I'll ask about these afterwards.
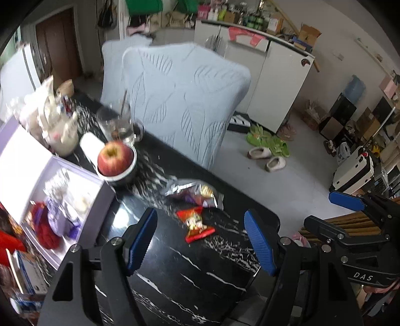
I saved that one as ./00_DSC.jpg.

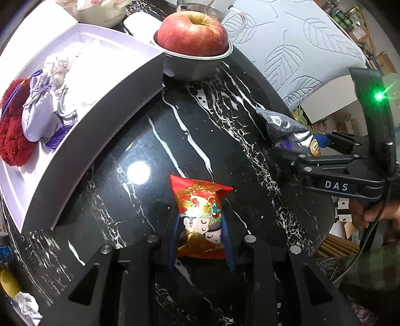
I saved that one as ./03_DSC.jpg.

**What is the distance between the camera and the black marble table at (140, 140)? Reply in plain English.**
The distance between the lens and the black marble table at (140, 140) is 0.151 m.

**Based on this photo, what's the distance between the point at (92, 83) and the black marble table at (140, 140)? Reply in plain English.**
The distance of the point at (92, 83) from the black marble table at (140, 140) is about 0.115 m.

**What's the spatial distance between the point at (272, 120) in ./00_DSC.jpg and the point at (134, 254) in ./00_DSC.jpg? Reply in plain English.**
Between the point at (272, 120) in ./00_DSC.jpg and the point at (134, 254) in ./00_DSC.jpg, the distance is 1.686 m.

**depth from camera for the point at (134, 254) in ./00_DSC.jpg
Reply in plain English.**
The distance between the lens and the point at (134, 254) in ./00_DSC.jpg is 0.069 m.

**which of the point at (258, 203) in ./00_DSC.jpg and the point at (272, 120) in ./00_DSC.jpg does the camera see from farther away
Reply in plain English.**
For the point at (258, 203) in ./00_DSC.jpg versus the point at (272, 120) in ./00_DSC.jpg, the deeper object is the point at (272, 120) in ./00_DSC.jpg.

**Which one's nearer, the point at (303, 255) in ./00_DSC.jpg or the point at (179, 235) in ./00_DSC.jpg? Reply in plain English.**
Between the point at (303, 255) in ./00_DSC.jpg and the point at (179, 235) in ./00_DSC.jpg, the one closer to the camera is the point at (303, 255) in ./00_DSC.jpg.

